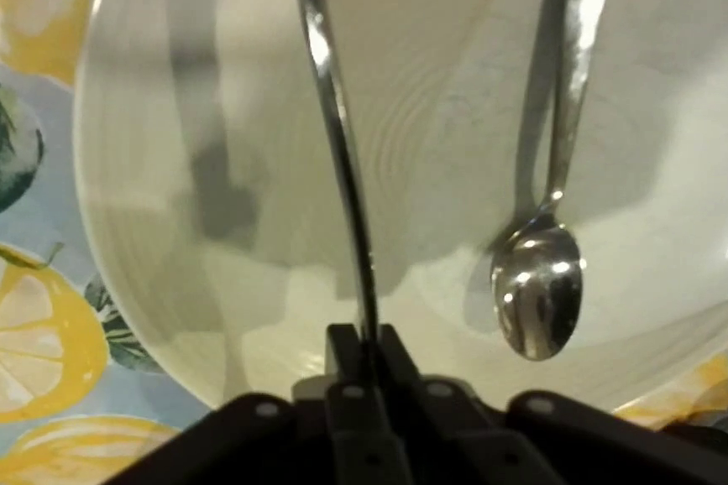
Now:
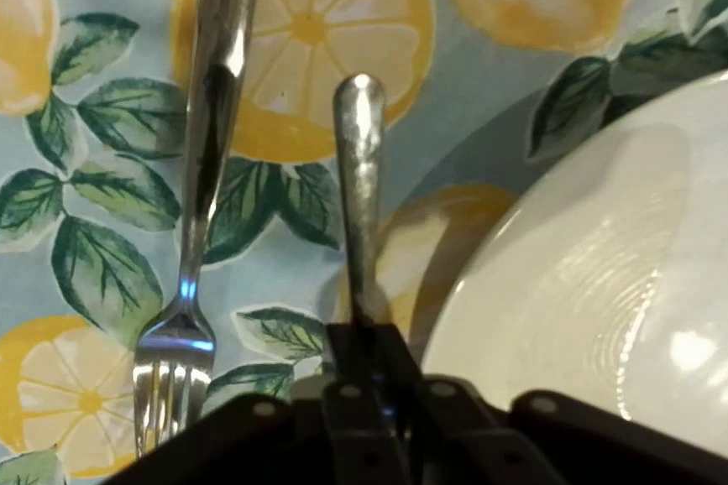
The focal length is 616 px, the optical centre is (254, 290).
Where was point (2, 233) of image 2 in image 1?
out of view
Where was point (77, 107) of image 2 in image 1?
out of view
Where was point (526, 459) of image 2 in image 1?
on the gripper
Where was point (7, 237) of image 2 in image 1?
out of view
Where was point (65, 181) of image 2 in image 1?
out of view
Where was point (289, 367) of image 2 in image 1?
out of view
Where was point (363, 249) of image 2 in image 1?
moved
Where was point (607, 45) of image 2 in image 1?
out of view
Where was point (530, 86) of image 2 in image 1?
out of view
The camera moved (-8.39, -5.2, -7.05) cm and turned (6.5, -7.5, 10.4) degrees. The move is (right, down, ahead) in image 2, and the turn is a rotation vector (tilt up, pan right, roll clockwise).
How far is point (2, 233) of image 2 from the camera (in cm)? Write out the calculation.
Match in image 1: out of view, so can't triangulate
Depth ≈ 20.3 cm
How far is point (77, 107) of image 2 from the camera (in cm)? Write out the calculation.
Match in image 1: out of view, so can't triangulate
Depth ≈ 18.5 cm
